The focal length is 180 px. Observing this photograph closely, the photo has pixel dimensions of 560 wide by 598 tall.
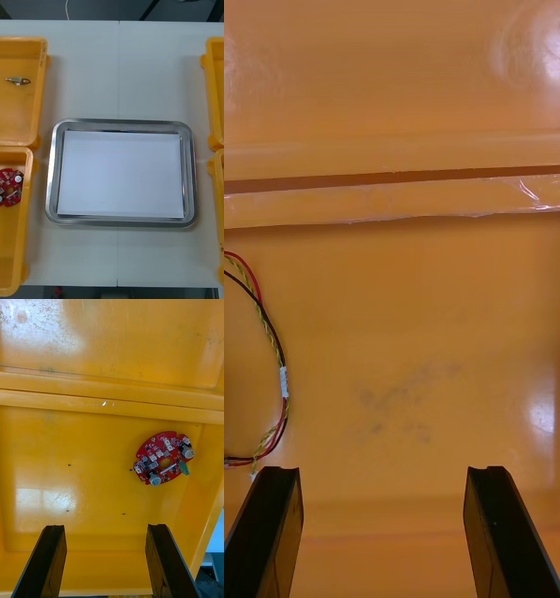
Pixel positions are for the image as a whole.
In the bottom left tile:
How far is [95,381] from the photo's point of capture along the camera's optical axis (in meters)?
0.20

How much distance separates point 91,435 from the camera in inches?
10.29

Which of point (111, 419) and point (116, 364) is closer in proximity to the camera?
point (116, 364)

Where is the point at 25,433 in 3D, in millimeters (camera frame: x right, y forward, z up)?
(-113, 252, 15)

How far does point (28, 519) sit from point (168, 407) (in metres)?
0.28

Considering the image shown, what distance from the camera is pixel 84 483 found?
0.29 m

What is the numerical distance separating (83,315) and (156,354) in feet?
0.33

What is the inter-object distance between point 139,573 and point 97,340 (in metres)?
0.37

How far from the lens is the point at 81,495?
0.969 ft

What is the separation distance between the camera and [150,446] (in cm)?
26.1

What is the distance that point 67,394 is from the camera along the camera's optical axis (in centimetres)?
18.0

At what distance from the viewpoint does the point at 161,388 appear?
0.667 feet

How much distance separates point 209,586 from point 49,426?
26.37 inches

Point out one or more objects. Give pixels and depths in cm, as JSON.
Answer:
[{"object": "circuit board", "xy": [162, 459], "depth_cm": 27.3}]

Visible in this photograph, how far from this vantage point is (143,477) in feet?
0.92

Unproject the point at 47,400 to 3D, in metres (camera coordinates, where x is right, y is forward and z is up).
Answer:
(-0.059, 0.180, 0.042)

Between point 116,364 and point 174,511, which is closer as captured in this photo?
point 116,364

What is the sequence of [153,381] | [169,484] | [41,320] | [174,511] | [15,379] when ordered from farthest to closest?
[174,511] > [169,484] > [153,381] > [41,320] > [15,379]
